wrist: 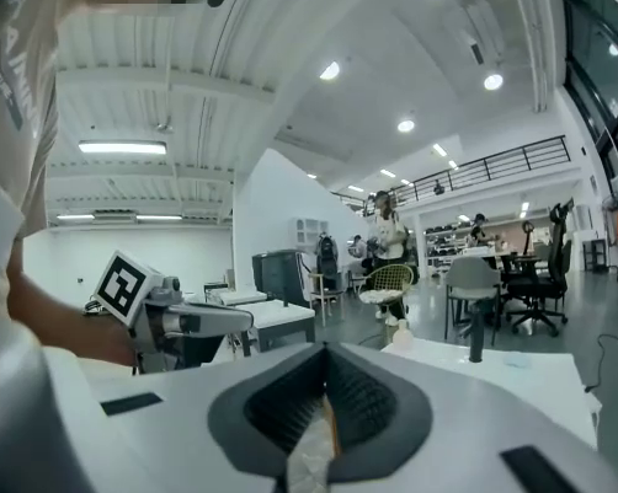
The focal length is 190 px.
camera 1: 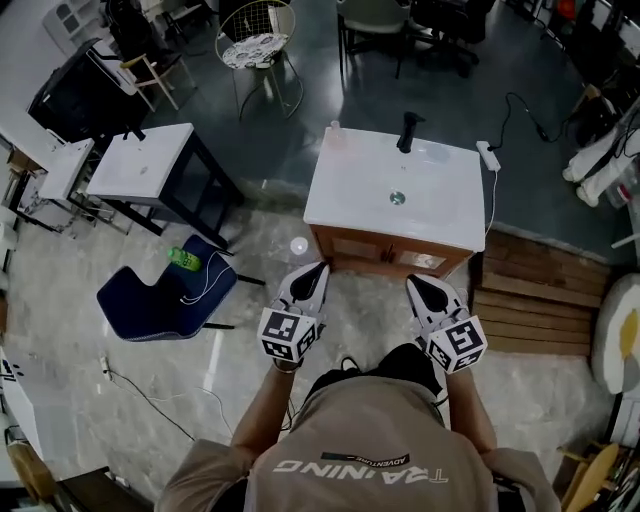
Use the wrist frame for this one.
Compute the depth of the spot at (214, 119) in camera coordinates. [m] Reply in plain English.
Measured from the camera, the spot at (214, 119) is 1.89 m away.
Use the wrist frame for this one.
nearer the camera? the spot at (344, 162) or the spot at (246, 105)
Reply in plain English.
Of the spot at (344, 162) and the spot at (246, 105), the one in front from the camera's view is the spot at (246, 105).
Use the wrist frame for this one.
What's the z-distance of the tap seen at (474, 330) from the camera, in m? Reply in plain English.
The tap seen at (474, 330) appears at a camera distance of 0.38 m.
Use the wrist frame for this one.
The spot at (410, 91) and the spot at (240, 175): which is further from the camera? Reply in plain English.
Between the spot at (410, 91) and the spot at (240, 175), the object deeper in the scene is the spot at (410, 91).
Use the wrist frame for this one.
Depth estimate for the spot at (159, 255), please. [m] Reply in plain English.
The spot at (159, 255) lies at roughly 4.11 m from the camera.
